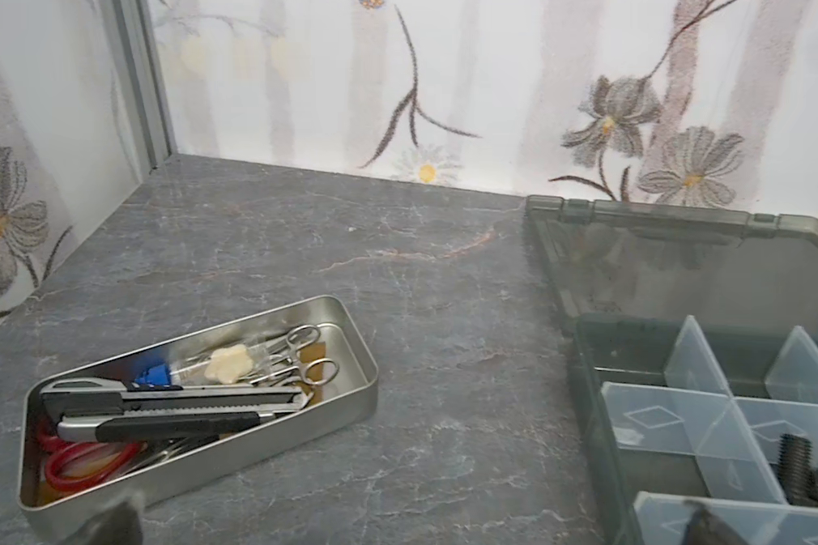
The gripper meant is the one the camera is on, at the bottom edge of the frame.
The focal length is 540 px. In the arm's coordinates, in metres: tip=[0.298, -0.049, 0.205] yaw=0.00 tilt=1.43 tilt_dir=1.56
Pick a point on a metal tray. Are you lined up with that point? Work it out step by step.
Metal tray: at (348, 403)
Going straight down, the gripper lands: below the picture
Offset right in the picture ≈ -0.019 m
Offset up in the picture ≈ 0.171 m
Picture right, in the arm's axes = (cos(yaw), sin(yaw)) = (cos(0.00), sin(0.00)) = (1.000, 0.000)
Picture up, in the arm's axes = (-sin(yaw), cos(yaw)) = (0.000, 1.000)
Move = offset right · picture right + offset up · picture up = -0.019 · (1.000, 0.000) + 0.171 · (0.000, 1.000) = (-0.019, 0.171) m
New position = tip + move = (0.298, -0.049) + (-0.019, 0.171) = (0.279, 0.122) m
Distance to move = √((-0.019)² + 0.171²) = 0.172 m
Lined up (within 0.02 m)? 0.172 ≥ 0.02, so no
